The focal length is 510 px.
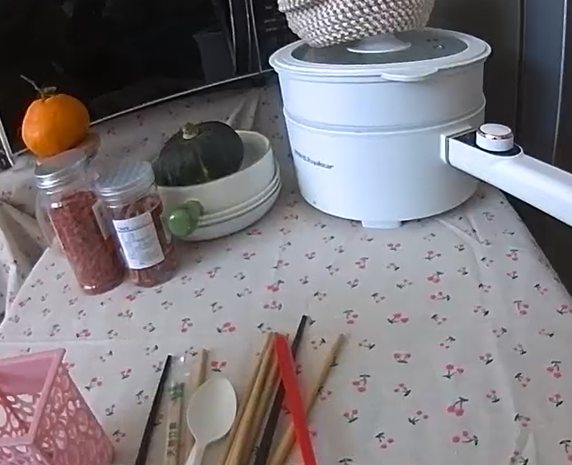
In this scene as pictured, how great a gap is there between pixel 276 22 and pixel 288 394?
532 mm

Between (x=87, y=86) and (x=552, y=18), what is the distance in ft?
1.907

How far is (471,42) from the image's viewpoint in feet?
1.655

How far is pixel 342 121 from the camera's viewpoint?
18.75 inches

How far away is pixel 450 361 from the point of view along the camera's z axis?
0.366 m

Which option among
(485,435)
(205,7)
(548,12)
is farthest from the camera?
(205,7)

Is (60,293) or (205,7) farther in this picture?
(205,7)

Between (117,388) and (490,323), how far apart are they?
32.0 cm

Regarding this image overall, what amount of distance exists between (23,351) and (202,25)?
467mm

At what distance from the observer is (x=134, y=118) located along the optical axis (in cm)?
71.1

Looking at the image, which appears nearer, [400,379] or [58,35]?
[400,379]

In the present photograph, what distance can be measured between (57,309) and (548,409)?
0.483 metres

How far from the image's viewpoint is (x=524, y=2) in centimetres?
52.2

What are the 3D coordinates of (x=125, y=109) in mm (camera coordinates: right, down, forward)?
(-225, -176, 673)

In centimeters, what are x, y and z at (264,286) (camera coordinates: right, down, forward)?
(-2.1, 5.1, 48.5)

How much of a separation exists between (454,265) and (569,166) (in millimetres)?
261

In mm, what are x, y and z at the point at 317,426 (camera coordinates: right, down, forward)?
(21, 135, 335)

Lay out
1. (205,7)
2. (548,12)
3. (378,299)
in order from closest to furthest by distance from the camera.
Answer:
(378,299)
(548,12)
(205,7)

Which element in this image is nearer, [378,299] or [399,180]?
[378,299]

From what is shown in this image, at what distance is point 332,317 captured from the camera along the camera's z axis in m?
0.432

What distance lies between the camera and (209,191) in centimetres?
52.2

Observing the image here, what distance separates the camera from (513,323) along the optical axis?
0.386 m

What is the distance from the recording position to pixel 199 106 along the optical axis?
743 mm
